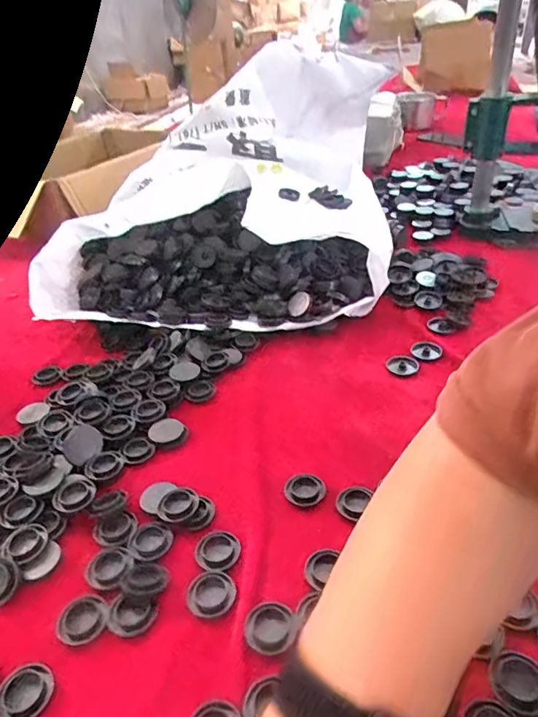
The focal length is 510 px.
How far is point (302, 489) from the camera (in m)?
0.427
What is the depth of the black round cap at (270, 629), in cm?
33.4
